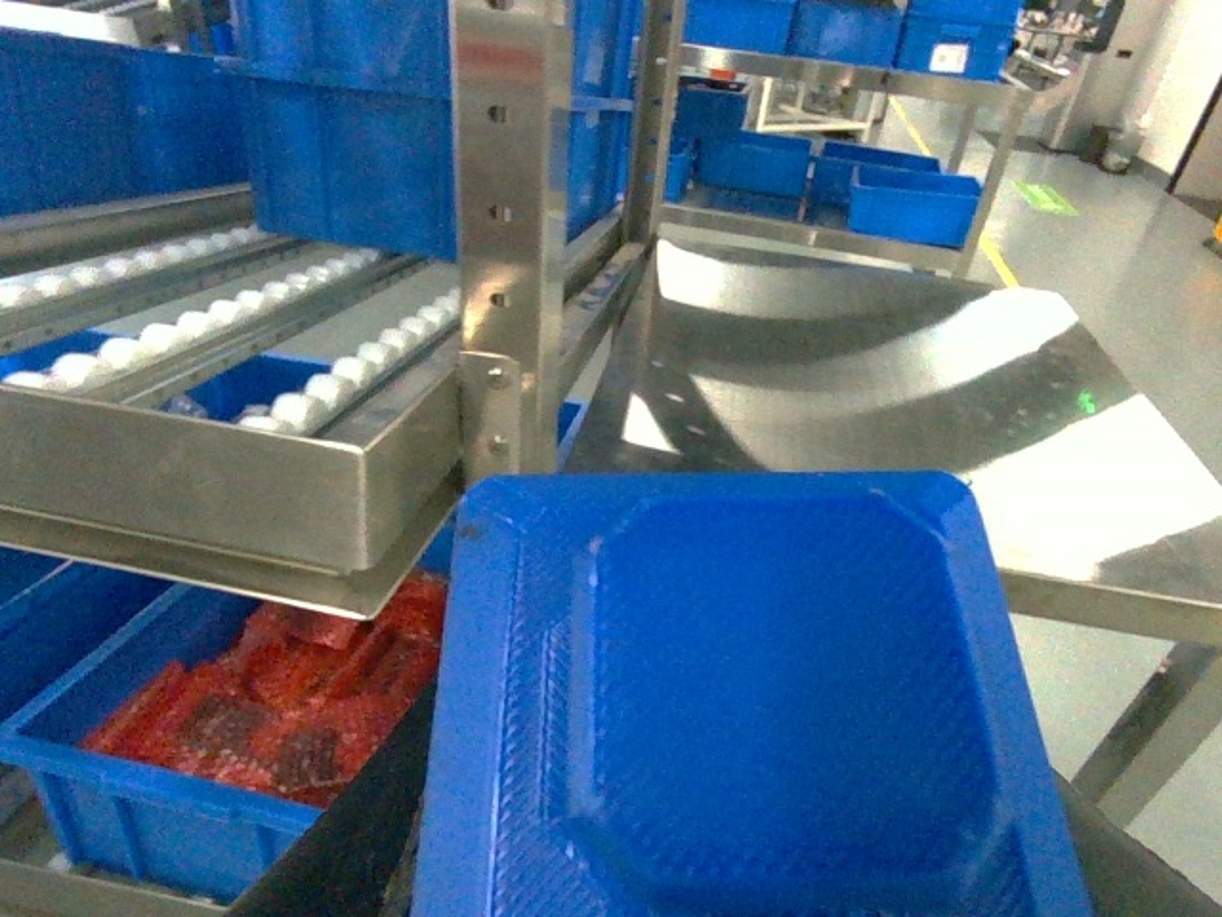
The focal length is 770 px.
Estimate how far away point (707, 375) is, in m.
0.743
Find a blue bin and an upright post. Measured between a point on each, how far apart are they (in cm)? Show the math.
Blue bin: at (134, 812), depth ≈ 65.0 cm
Upright post: at (506, 230), depth ≈ 41.5 cm
Difference in the image plane ≈ 54.7 cm
Depth difference = 65.0 − 41.5 = 23.5 cm
Total distance = √(difference in the image plane² + depth difference²) = √(54.7² + 23.5²) = 59.5 cm
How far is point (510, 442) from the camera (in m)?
0.490
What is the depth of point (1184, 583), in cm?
53.8
